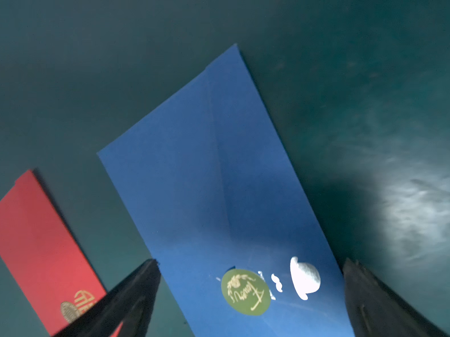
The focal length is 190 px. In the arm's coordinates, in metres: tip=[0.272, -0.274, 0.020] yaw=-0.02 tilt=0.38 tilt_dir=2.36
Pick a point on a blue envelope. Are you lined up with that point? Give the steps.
Blue envelope: at (201, 172)
Spot straight below the gripper: (258, 256)
Offset right in the image ≈ -0.033 m
Offset up in the image ≈ 0.042 m
Image right, in the arm's axes = (cos(yaw), sin(yaw)) = (cos(-0.02), sin(-0.02)) = (1.000, -0.020)
Image up, in the arm's axes = (-sin(yaw), cos(yaw)) = (0.020, 1.000)
Move = offset right × image right + offset up × image up = -0.033 × (1.000, -0.020) + 0.042 × (0.020, 1.000) = (-0.032, 0.043) m
Target = tip + move = (0.272, -0.274) + (-0.032, 0.043) = (0.240, -0.231) m
Length of the move = √((-0.032)² + 0.043²) = 0.054 m
Lined up (within 0.02 m)? 0.054 ≥ 0.02, so no
